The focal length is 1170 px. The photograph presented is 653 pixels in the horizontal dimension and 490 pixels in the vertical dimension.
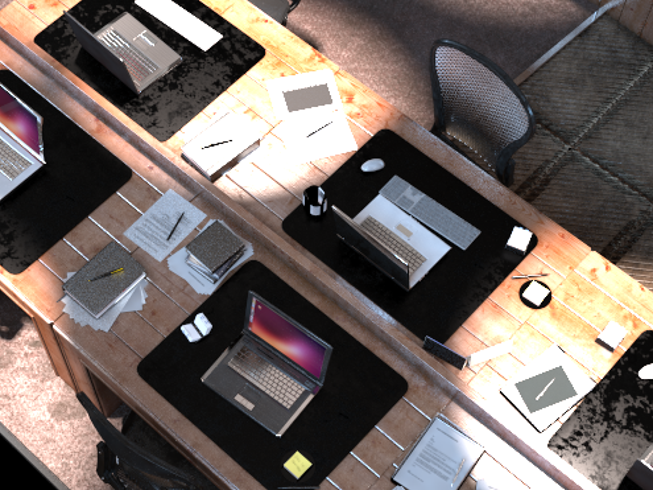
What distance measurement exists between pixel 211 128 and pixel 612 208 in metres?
2.08

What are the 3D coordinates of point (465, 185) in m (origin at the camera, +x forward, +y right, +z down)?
(4.97, 0.58, -0.25)

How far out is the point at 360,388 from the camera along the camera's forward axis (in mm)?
4484

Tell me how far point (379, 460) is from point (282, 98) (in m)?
1.71

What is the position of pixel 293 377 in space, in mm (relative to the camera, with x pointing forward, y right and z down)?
(4482, -127, 508)

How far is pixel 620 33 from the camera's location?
6.39 metres

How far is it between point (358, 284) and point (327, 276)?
149mm

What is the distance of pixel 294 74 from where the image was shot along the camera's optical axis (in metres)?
5.25

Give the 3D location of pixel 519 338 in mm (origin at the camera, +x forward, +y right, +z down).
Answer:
(4623, 756, 370)

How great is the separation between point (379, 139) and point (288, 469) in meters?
1.55

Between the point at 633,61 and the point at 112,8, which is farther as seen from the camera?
the point at 633,61

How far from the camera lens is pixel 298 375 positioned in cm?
448

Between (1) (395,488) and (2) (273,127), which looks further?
(2) (273,127)

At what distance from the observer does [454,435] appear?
440 centimetres

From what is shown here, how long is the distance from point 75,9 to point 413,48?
184 cm

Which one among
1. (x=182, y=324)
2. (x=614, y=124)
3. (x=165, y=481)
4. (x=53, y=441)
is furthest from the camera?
(x=614, y=124)

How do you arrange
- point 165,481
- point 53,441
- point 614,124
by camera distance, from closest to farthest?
point 165,481
point 53,441
point 614,124

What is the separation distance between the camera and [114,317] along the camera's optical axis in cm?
461

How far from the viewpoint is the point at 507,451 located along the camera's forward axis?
4.39m

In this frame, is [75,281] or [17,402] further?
[17,402]

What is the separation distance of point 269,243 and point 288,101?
2.47ft

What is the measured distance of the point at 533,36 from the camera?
635cm

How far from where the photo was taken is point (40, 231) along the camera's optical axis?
4.80 m
